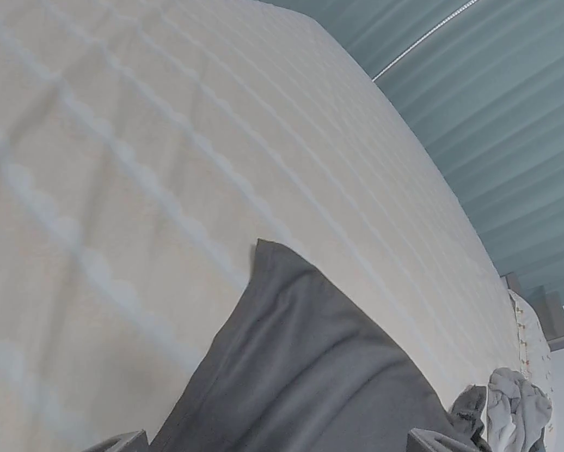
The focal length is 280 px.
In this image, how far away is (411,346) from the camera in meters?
0.34

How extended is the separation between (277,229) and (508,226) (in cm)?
159.2

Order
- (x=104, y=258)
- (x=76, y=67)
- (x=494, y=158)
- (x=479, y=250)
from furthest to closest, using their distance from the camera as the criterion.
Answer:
(x=494, y=158) → (x=479, y=250) → (x=76, y=67) → (x=104, y=258)

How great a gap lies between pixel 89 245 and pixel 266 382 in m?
0.15

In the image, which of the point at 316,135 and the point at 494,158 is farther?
the point at 494,158

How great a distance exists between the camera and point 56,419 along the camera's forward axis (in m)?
0.10

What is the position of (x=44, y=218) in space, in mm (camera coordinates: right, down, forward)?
(-150, -13, 149)

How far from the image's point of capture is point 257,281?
21.9 cm

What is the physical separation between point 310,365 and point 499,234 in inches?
64.41

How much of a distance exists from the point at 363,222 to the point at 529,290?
1.74 meters

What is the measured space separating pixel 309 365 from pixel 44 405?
186 millimetres

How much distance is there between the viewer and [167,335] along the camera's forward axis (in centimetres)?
16.3

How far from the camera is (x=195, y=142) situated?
10.51 inches

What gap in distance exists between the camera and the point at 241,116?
0.34 m

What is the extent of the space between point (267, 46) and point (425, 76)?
3.395 feet

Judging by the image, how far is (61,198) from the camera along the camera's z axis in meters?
0.16

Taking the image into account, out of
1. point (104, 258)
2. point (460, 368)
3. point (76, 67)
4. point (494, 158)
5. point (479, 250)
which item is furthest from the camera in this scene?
point (494, 158)

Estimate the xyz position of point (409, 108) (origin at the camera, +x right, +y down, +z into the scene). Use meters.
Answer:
(0.610, -0.593, 1.321)

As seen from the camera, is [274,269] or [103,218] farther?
[274,269]

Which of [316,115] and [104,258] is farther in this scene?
[316,115]

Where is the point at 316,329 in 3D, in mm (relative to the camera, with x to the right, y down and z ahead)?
(30, 87, 230)

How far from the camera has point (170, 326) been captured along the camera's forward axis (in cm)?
16.7

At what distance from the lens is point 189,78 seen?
0.32 meters
